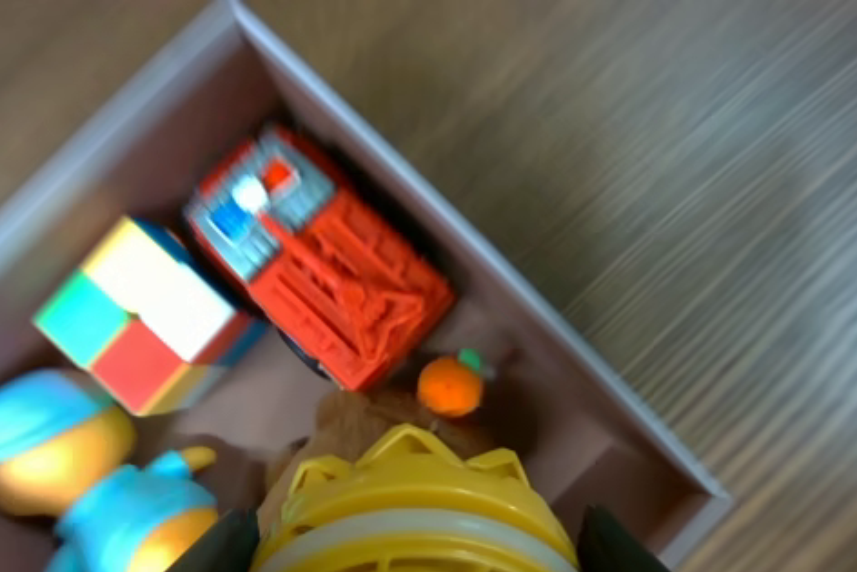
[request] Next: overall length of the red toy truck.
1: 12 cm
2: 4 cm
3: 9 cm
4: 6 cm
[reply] 3: 9 cm
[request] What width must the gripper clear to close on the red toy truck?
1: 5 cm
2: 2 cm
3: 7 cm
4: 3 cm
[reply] 1: 5 cm
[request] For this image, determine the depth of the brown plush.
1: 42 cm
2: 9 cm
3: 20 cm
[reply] 3: 20 cm
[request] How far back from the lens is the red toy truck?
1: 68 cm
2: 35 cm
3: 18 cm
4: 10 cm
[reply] 3: 18 cm
